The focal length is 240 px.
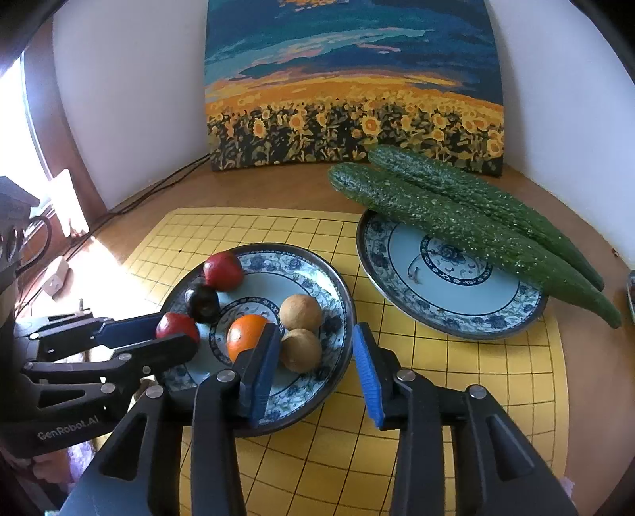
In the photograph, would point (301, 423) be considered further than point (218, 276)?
No

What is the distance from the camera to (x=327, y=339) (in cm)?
14.6

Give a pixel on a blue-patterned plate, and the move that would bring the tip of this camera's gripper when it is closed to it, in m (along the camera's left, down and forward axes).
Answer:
[301, 266], offset (0.014, -0.036, 0.057)

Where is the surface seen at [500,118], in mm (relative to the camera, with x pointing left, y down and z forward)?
(-280, -228, 244)

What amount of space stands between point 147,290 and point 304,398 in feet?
0.626

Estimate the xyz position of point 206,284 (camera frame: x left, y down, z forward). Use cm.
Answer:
(7.9, 1.3, 16.1)

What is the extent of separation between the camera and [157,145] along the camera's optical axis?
1.246 ft

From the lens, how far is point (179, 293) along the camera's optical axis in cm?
17.7

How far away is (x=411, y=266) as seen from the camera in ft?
0.587

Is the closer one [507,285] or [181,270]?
[507,285]

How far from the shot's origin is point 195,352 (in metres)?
0.128

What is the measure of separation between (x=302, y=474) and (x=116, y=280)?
0.283 m

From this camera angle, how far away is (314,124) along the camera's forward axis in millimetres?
320

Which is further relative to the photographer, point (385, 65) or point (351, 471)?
point (385, 65)

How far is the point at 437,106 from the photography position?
0.875 ft

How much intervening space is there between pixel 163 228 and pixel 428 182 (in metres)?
0.320

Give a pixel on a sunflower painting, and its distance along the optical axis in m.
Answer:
[349,118], 0.306 m

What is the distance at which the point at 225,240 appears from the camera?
238 mm

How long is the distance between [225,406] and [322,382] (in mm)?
71
